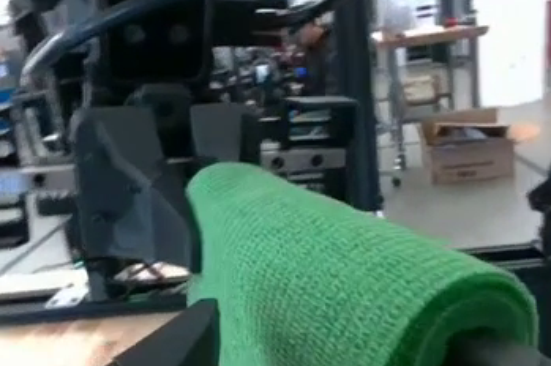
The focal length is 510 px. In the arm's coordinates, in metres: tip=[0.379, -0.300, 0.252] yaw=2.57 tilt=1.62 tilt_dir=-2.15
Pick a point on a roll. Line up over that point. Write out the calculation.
Roll: pixel (341, 305)
Spot straight below the gripper: (312, 318)
Error right in the image ≈ 0.004 m
Error up in the image ≈ -0.015 m, after correcting for the viewing angle (in raw pixels, the point is above the landing spot)
Image right, in the arm's axes = (cos(yaw), sin(yaw)) = (cos(2.57), sin(2.57)) = (-0.841, 0.541)
Image up, in the arm's axes = (-sin(yaw), cos(yaw)) = (-0.541, -0.841)
Move = error right × image right + error up × image up = 0.004 × (-0.841, 0.541) + (-0.015) × (-0.541, -0.841) = (0.005, 0.015) m
New position = tip + move = (0.379, -0.300) + (0.005, 0.015) = (0.384, -0.285) m
Length of the move = √(0.005² + 0.015²) = 0.016 m
Lined up already (within 0.02 m)? 0.016 < 0.02, so yes
